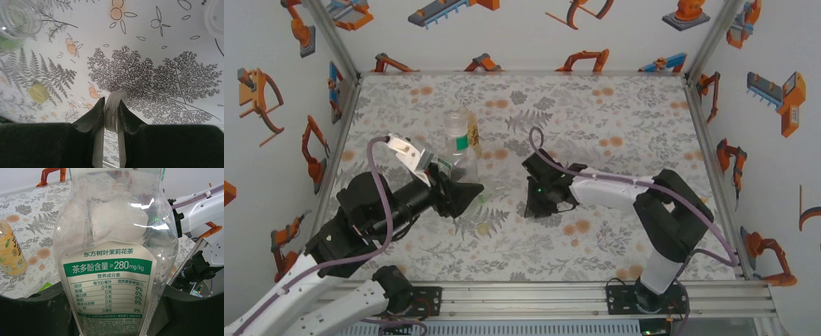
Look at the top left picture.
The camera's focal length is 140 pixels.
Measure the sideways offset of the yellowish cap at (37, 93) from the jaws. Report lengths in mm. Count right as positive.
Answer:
-107
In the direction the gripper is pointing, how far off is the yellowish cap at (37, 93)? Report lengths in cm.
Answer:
3.5
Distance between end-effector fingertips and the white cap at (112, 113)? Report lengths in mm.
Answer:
27
